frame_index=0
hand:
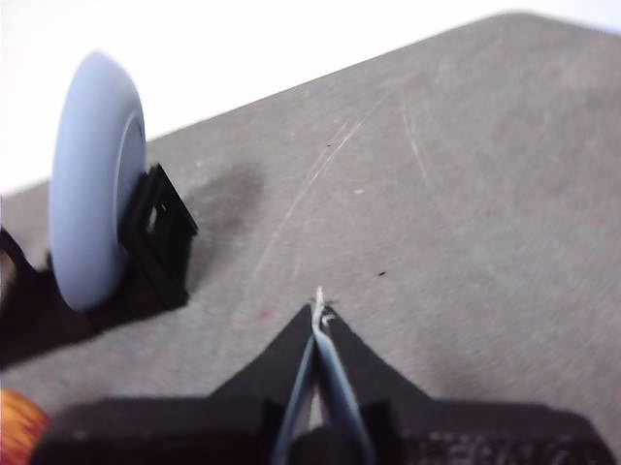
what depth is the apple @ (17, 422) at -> 9.2 inches
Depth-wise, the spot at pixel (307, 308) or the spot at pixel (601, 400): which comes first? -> the spot at pixel (307, 308)
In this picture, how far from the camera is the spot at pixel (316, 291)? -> 12.4 inches
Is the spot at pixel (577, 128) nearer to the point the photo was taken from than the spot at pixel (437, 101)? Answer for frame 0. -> yes
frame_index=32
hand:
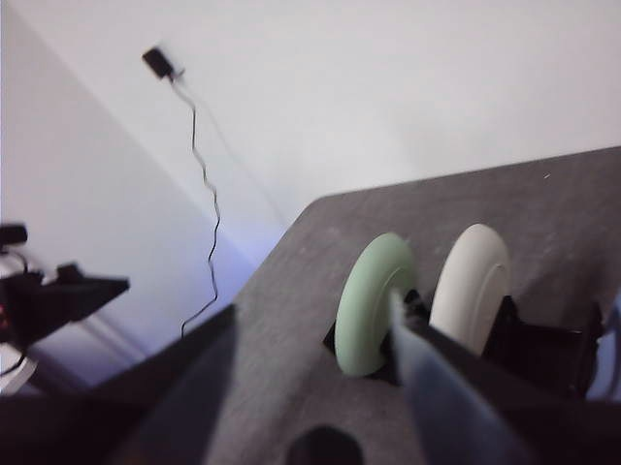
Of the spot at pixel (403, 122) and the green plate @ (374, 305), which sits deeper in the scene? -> the spot at pixel (403, 122)
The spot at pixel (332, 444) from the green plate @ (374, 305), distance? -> 7.2 inches
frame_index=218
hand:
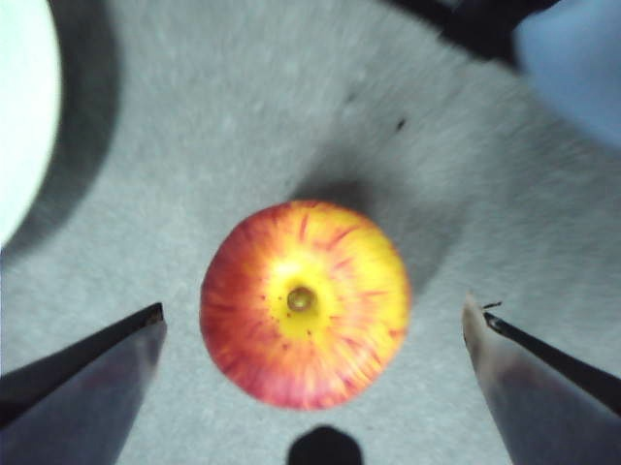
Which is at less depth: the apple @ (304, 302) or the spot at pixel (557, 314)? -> the apple @ (304, 302)
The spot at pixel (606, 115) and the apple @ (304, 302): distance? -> 4.2 inches
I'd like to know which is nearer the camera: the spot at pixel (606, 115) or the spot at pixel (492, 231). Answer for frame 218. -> the spot at pixel (606, 115)
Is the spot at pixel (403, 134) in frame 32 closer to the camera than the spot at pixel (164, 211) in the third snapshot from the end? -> no
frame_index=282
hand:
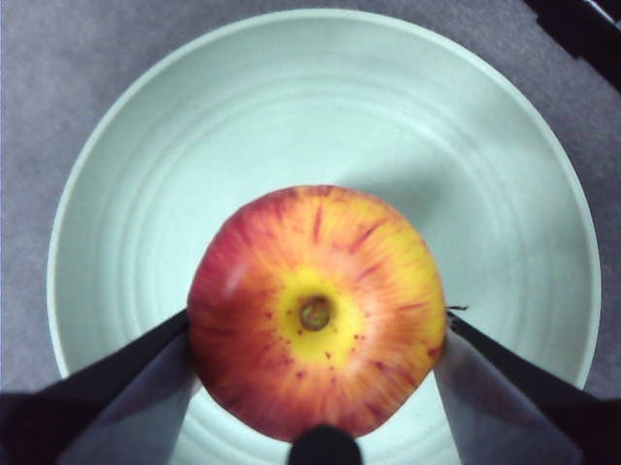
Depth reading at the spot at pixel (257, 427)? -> 4.3 inches
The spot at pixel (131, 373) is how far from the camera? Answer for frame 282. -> 3.9 inches
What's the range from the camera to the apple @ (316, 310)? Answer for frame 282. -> 4.2 inches
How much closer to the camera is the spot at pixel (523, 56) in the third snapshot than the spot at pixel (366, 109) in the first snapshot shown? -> 16.0 inches
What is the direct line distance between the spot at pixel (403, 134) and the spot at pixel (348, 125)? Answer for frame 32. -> 5.1 inches
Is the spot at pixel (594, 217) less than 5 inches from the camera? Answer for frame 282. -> no
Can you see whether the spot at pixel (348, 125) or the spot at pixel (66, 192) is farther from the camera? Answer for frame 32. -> the spot at pixel (66, 192)
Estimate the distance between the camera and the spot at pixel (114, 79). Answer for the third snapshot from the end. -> 51.4 inches
